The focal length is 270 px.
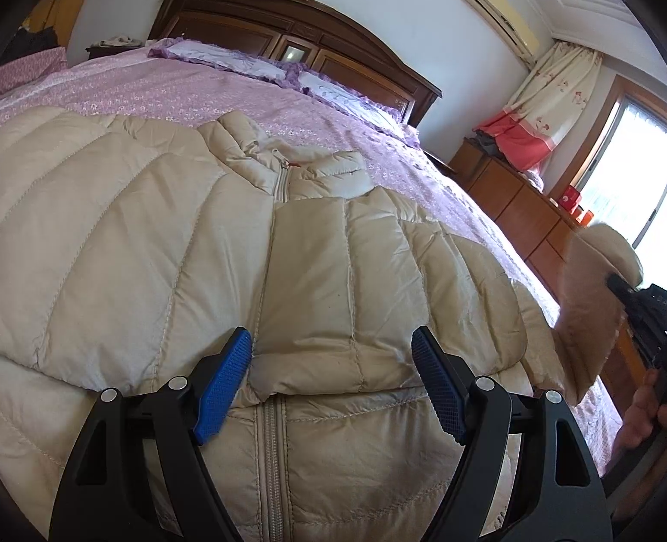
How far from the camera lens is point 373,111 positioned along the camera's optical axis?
1.272 m

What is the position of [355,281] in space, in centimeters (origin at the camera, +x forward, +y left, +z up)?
(13.6, -1.1, -0.6)

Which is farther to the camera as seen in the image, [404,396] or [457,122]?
[457,122]

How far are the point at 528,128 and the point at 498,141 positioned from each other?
315mm

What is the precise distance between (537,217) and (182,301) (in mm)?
1781

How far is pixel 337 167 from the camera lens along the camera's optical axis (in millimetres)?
255

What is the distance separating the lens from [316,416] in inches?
3.53

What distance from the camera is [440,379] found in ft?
0.269

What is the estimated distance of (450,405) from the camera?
0.231ft

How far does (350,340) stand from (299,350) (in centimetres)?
2.4

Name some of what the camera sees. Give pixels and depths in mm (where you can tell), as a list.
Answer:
- raised sleeve (594,301)
- folded-over sleeve panel (309,301): 123 mm
- cream quilted puffer jacket (171,232): 111 mm

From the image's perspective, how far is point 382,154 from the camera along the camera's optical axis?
632 millimetres

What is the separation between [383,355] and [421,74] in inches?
81.09

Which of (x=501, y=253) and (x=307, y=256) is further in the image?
(x=501, y=253)

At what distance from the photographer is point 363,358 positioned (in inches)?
4.40

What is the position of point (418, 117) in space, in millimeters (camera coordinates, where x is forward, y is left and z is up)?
(1652, -638, 1151)

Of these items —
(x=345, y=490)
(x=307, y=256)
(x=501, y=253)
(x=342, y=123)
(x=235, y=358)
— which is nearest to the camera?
(x=345, y=490)

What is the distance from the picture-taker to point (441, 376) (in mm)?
82
